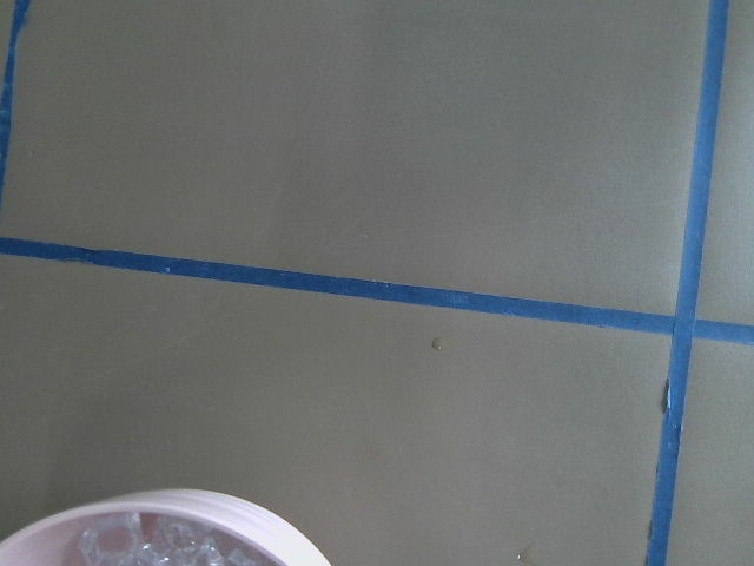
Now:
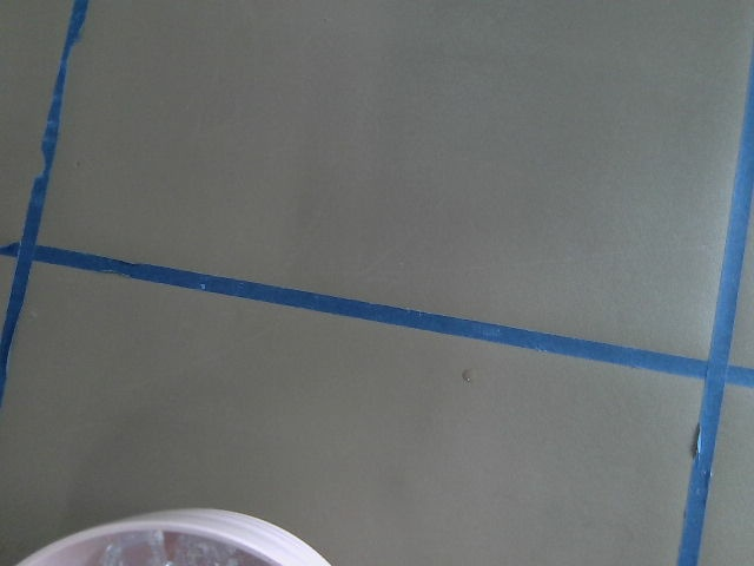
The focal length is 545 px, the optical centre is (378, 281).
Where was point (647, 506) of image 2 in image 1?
[620, 463]
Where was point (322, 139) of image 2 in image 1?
[279, 114]
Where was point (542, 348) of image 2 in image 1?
[510, 312]
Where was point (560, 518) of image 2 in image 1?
[534, 479]
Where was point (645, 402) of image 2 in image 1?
[613, 361]
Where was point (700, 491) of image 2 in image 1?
[671, 445]
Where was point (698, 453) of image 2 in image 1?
[668, 408]
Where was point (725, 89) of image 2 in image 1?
[683, 41]
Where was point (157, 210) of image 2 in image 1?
[116, 195]
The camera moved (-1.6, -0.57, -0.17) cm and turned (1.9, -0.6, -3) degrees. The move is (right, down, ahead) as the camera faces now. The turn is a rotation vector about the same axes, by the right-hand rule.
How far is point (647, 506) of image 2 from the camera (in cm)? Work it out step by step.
Match in image 1: (620, 463)
Lens distortion: small
Corrected for the turn = (620, 463) rotated by (-1.9, 0.6, 3) degrees = (619, 497)
Parallax in x = 619 - 647 = -28 px
Pixels from centre = 619 - 378 = 241 px
Depth = (focal length × move right - pixels from centre × move ahead) / parallax = (545 × (-1.6) - 241 × (-0.17)) / (-28) = (-872 - (-40.97)) / (-28) = -831.03 / (-28) = 29.7 cm
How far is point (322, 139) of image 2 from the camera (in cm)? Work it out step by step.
Match in image 1: (279, 114)
Lens distortion: small
Corrected for the turn = (279, 114) rotated by (-1.9, 0.6, 3) degrees = (294, 129)
Parallax in x = 294 - 322 = -28 px
Pixels from centre = 294 - 378 = -84 px
Depth = (focal length × move right - pixels from centre × move ahead) / parallax = (545 × (-1.6) - (-84) × (-0.17)) / (-28) = (-872 - 14.28) / (-28) = -886.28 / (-28) = 31.7 cm
